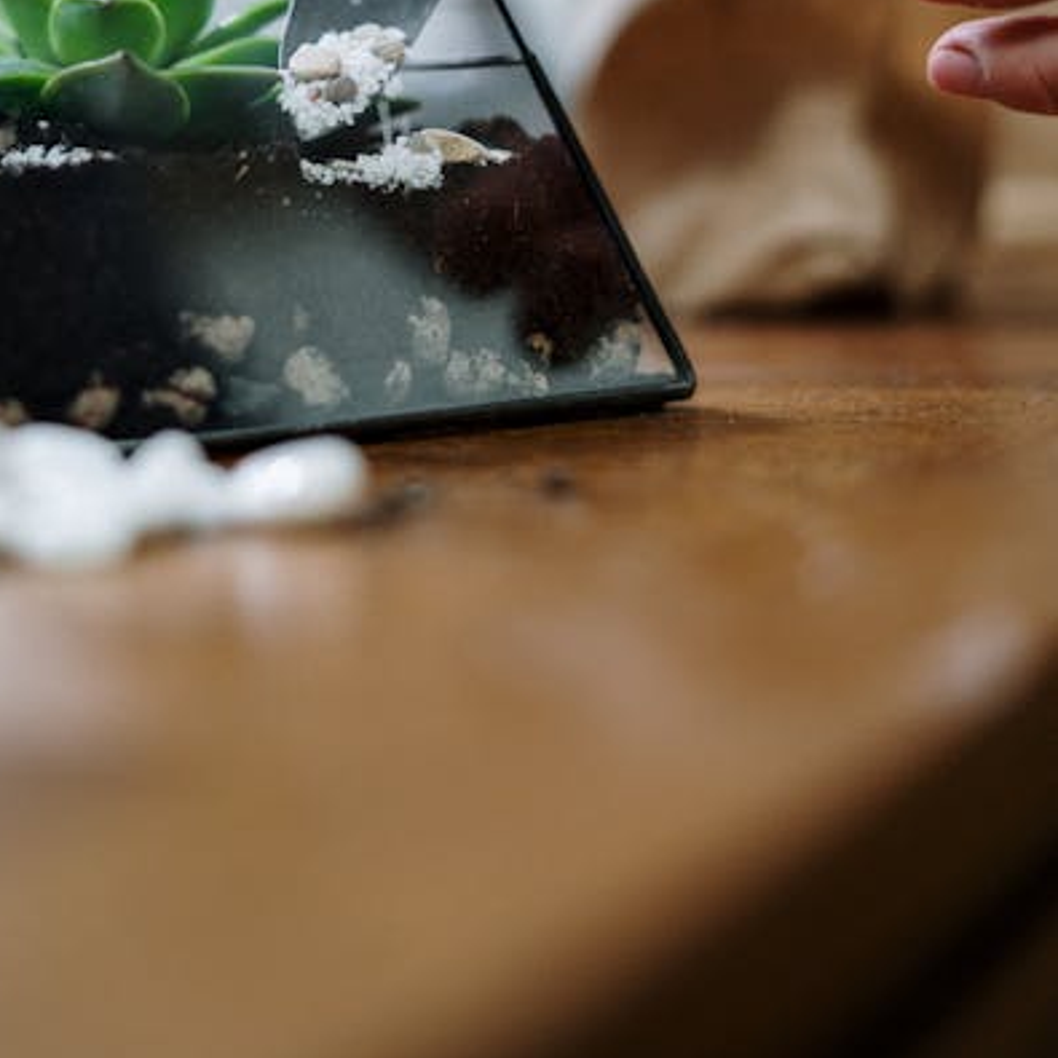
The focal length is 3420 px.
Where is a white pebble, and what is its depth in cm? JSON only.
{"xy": [298, 483], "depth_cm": 60.7}
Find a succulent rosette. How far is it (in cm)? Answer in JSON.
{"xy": [65, 49], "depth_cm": 69.4}
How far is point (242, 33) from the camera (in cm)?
71.3
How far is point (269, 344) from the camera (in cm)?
67.5
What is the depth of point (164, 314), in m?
0.66
